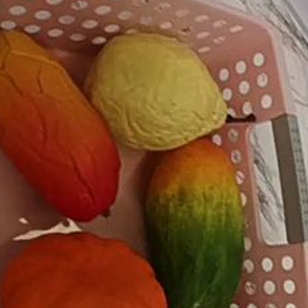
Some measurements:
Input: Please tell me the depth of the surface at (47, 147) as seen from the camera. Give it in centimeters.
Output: 21.5 cm.
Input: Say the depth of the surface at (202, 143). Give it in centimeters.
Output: Somewhere near 28.4 cm.
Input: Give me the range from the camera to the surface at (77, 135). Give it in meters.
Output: Somewhere near 0.221 m.
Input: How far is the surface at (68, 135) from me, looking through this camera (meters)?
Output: The surface at (68, 135) sits about 0.219 m away.
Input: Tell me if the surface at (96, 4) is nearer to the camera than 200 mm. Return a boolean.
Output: False
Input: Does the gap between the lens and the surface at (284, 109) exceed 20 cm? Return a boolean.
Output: True
